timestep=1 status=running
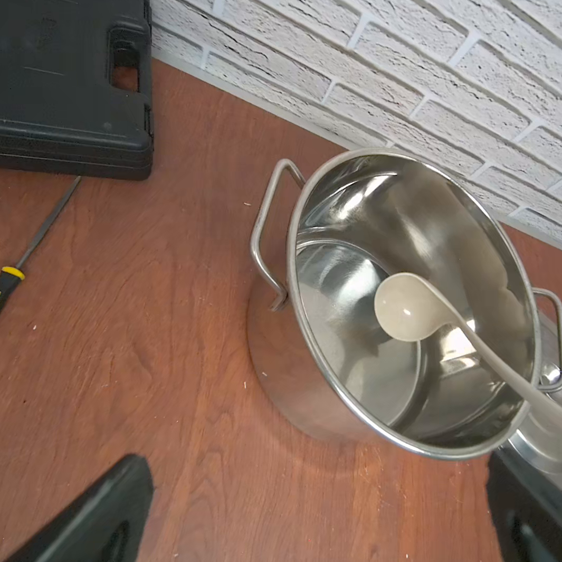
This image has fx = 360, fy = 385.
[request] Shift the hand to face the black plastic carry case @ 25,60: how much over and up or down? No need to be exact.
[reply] 284 mm left and 95 mm up should do it.
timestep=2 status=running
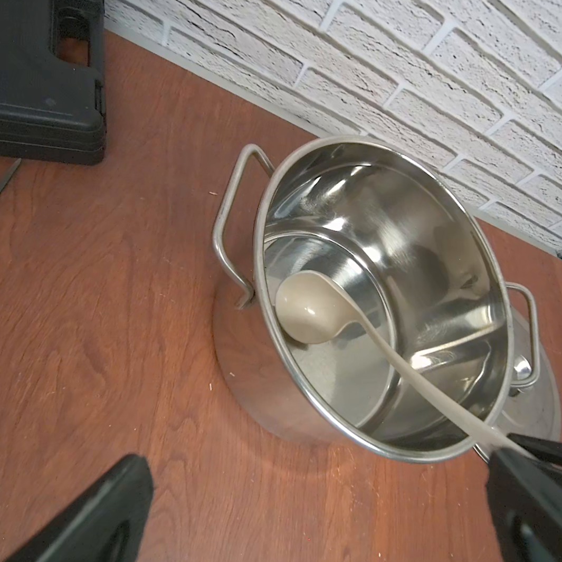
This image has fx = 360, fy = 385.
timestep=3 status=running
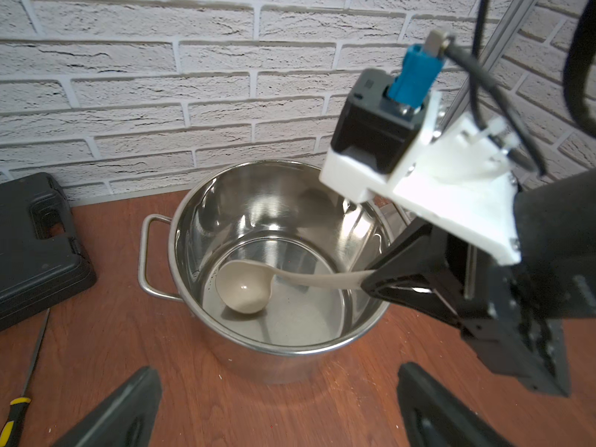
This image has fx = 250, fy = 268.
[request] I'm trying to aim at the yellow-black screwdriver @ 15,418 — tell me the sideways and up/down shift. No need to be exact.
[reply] Move the gripper 308 mm left and 225 mm down.
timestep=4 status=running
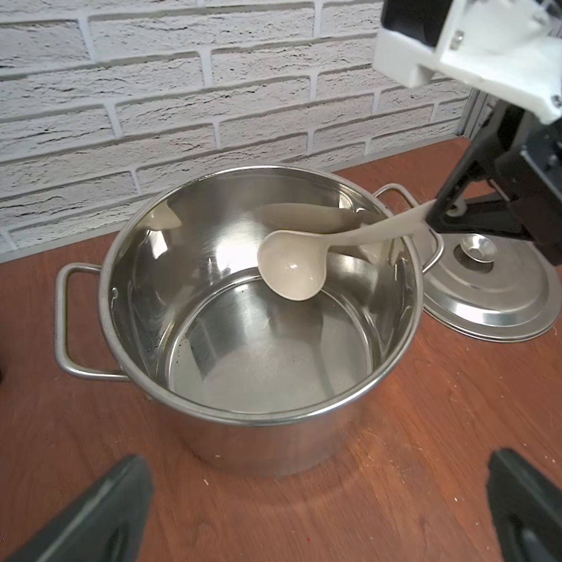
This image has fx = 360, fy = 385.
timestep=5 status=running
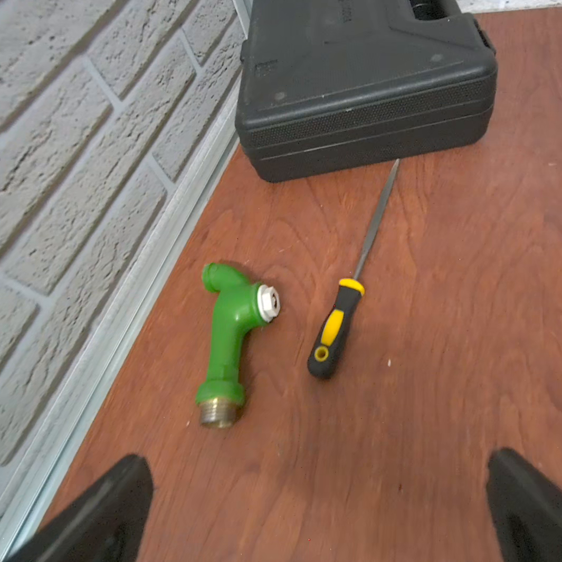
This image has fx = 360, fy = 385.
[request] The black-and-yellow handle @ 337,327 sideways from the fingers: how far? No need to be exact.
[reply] 9 mm right, approximately.
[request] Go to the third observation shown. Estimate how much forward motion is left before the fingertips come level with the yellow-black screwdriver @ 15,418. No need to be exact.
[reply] About 104 mm along the axis.
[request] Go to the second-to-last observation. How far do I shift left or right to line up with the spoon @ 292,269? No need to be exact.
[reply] Looks like 36 mm left.
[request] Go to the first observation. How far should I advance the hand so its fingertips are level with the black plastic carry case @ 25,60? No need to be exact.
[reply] That'd be 323 mm.
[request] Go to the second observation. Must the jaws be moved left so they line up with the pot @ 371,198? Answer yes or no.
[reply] No
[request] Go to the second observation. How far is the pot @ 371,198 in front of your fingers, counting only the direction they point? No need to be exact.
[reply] The pot @ 371,198 is 324 mm ahead.
